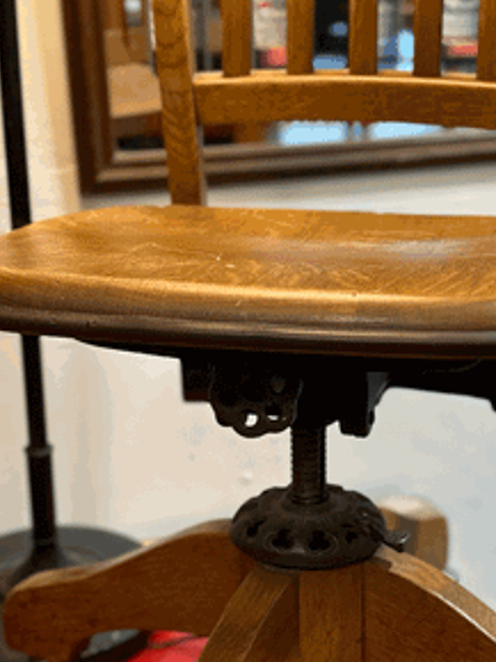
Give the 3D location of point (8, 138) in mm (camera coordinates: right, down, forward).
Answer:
(-253, -203, 1224)

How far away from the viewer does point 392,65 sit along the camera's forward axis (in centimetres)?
152

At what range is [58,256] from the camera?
807mm

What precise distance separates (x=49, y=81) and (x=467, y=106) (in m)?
0.57

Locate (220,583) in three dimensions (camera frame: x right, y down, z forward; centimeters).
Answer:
(-2, 23, 100)

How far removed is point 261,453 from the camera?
163 cm

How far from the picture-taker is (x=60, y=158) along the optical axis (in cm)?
144

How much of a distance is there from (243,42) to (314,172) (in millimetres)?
382

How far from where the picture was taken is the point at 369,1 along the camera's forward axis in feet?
3.62

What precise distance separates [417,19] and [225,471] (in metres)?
0.75

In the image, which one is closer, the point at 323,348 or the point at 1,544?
the point at 323,348

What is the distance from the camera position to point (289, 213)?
104 centimetres

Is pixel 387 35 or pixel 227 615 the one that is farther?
pixel 387 35

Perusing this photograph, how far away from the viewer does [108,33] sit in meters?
1.42

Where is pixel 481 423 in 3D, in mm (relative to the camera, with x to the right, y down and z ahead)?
(362, 144, 1702)

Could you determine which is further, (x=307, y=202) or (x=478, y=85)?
(x=307, y=202)

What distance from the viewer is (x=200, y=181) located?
1.15 m

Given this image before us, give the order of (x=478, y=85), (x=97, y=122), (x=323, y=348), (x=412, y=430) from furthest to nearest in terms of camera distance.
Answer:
(x=412, y=430) → (x=97, y=122) → (x=478, y=85) → (x=323, y=348)

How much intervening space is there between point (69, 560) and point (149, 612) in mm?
305

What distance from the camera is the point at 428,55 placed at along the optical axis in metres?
1.09

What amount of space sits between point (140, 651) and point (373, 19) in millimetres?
744

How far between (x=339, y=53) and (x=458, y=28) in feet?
0.52

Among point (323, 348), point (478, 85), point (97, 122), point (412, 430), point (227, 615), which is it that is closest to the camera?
point (323, 348)
